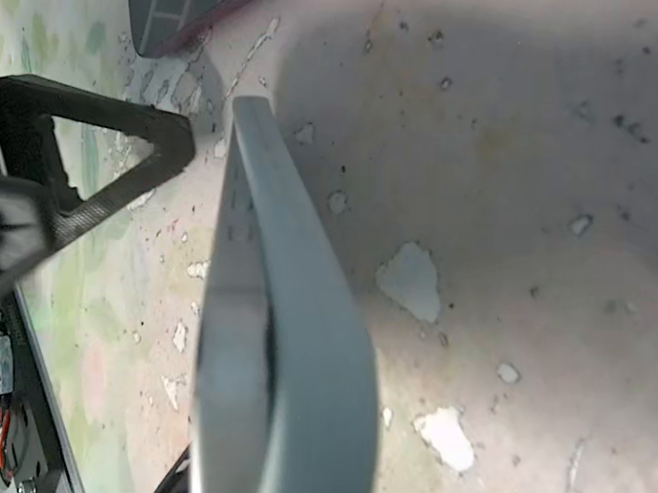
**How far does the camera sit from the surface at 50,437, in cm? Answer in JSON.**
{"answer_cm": 38}

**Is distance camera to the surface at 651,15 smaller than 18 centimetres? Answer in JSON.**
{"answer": true}

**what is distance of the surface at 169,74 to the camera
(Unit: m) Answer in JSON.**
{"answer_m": 0.26}

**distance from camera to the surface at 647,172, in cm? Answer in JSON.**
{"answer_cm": 13}

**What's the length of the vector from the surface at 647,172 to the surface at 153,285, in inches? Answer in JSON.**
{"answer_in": 8}

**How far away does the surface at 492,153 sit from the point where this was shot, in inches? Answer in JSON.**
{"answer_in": 6}

